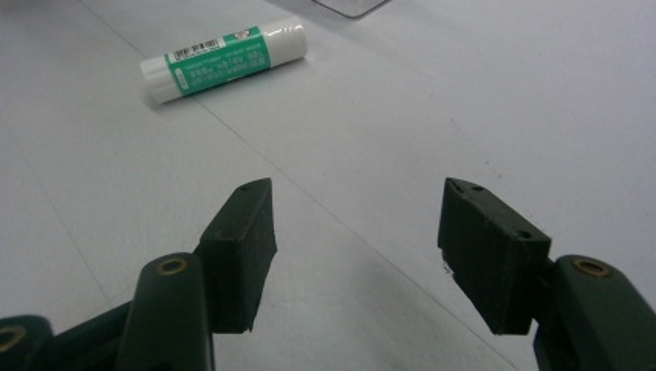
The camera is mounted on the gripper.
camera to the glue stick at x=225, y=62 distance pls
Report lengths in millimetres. Looks like 195 mm.
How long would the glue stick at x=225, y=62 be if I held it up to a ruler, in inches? About 3.8 in, I think.
